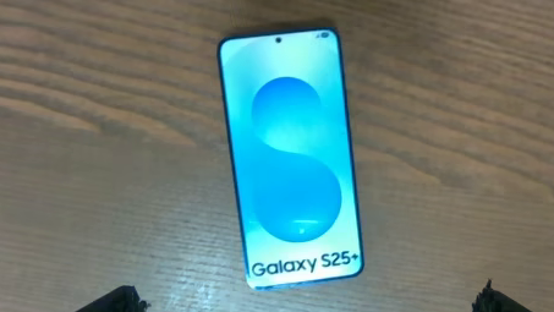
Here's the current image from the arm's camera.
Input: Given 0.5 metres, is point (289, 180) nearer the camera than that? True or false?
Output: true
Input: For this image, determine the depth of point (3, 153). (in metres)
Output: 0.256
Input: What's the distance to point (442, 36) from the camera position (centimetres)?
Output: 25.2
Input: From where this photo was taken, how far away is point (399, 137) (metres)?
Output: 0.255
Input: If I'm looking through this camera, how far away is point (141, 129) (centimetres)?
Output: 25.5
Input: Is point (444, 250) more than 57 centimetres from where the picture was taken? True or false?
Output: false
